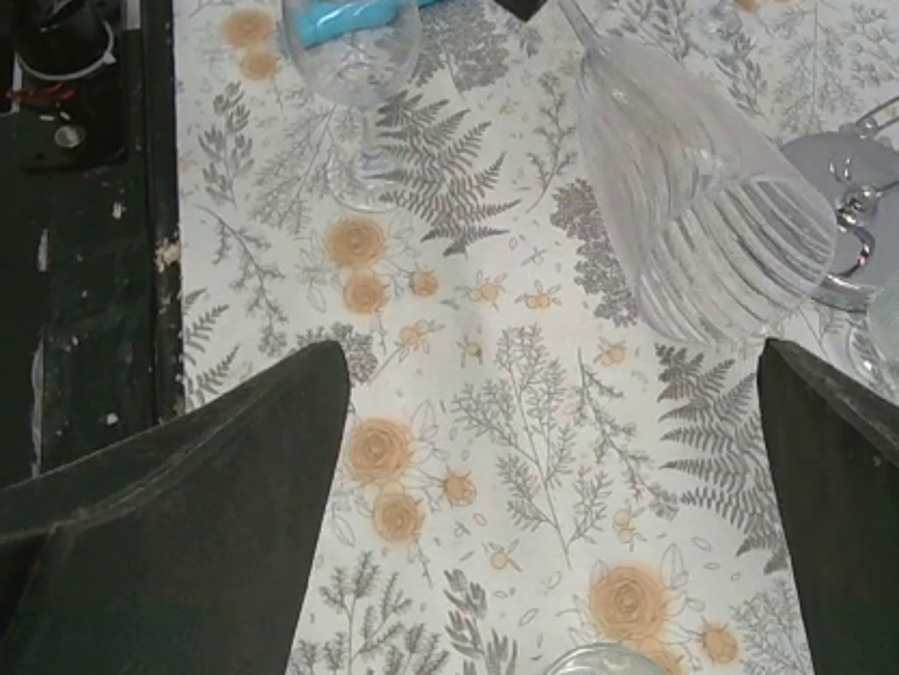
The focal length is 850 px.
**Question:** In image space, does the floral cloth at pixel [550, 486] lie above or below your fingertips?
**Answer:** below

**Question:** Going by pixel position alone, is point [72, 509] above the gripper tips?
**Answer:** no

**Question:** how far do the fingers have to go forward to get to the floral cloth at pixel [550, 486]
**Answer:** 139 mm

